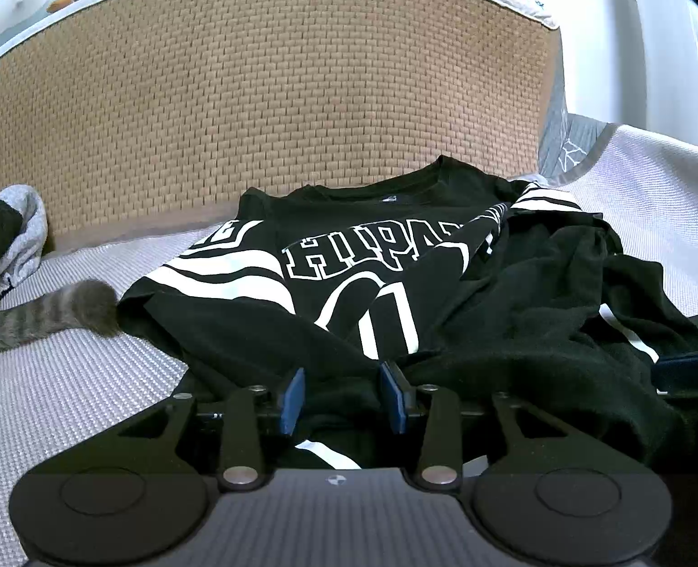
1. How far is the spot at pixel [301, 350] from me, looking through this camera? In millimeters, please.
164 mm.
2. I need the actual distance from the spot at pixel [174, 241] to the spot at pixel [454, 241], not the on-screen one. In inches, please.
roughly 11.9 in
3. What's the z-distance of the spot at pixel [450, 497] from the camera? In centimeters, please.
5.5 cm from the camera.
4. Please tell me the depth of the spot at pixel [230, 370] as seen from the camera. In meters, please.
Maybe 0.159 m.
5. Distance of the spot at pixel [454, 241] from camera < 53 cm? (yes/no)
Yes
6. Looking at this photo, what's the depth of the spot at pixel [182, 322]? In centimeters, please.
The spot at pixel [182, 322] sits about 18.3 cm away.
